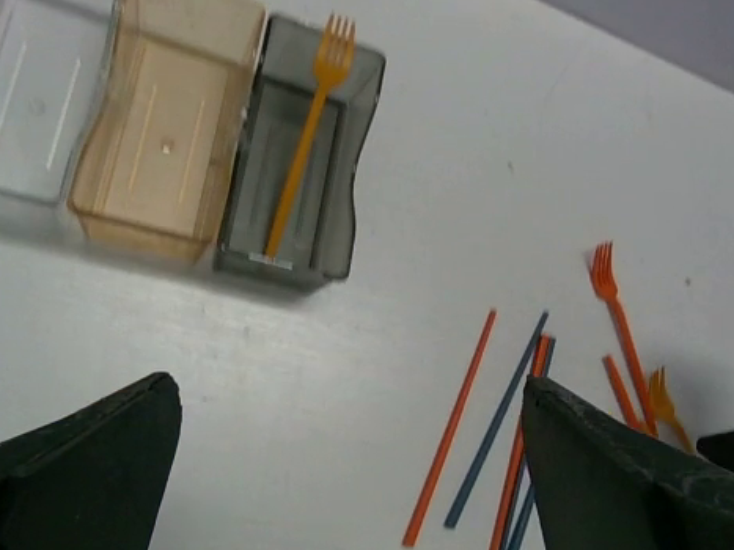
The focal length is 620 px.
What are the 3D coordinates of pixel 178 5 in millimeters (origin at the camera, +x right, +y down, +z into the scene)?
(-121, -173, 408)

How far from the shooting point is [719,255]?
58.5 cm

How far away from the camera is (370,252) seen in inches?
18.05

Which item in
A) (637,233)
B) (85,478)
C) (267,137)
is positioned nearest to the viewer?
(85,478)

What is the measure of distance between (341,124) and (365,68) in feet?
0.171

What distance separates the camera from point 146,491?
12.6 centimetres

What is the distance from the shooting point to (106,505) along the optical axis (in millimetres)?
106

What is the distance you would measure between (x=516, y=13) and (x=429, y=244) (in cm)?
23.6

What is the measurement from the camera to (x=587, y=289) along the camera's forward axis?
0.522 metres

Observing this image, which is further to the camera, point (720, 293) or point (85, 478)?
point (720, 293)

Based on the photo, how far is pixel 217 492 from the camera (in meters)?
0.385

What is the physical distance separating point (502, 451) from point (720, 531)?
42.0 cm

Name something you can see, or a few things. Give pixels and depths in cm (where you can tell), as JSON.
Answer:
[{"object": "clear box", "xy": [13, 96]}, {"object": "dark grey box", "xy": [302, 228], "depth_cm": 44.0}, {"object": "orange fork", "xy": [302, 143], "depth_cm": 41.7}, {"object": "tan box", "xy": [170, 110], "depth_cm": 42.9}]

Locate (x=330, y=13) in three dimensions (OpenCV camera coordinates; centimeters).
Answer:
(-2.8, -20.1, 49.0)

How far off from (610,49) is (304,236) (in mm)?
360

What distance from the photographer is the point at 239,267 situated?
1.289 feet

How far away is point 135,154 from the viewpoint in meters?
0.414

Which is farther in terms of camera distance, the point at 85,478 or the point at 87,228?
the point at 87,228
